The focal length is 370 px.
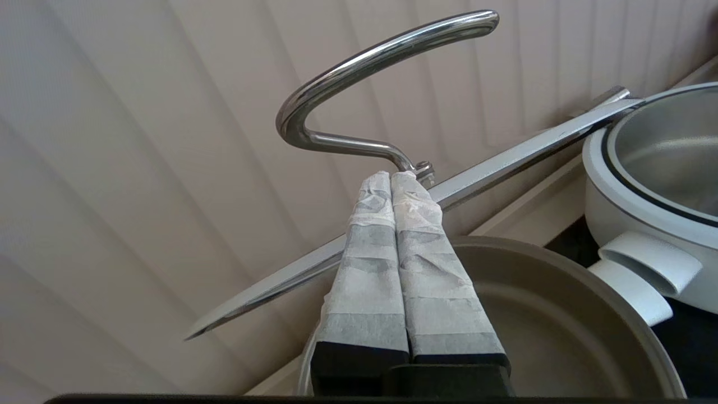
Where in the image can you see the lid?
(505, 154)

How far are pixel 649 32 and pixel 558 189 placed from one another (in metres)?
0.28

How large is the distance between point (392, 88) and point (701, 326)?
0.41 meters

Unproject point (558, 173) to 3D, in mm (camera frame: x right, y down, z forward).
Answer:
(316, -53, 575)

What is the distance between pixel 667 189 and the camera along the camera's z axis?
1.613 feet

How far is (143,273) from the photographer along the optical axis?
356 millimetres

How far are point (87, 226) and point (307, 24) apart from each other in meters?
0.26

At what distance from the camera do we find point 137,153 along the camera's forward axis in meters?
0.30

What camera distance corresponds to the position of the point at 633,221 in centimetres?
37.8

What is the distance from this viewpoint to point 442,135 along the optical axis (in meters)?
0.45

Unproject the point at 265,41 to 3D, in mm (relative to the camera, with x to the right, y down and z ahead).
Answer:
(-81, -142, 313)

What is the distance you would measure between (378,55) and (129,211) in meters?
0.28

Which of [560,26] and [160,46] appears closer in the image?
[160,46]

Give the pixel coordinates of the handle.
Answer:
(359, 59)

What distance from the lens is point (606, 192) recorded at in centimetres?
40.3

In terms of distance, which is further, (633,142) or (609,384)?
(633,142)

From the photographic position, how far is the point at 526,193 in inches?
22.26

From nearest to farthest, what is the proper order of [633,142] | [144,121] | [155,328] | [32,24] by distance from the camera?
[32,24]
[144,121]
[155,328]
[633,142]

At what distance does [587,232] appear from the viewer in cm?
50.6
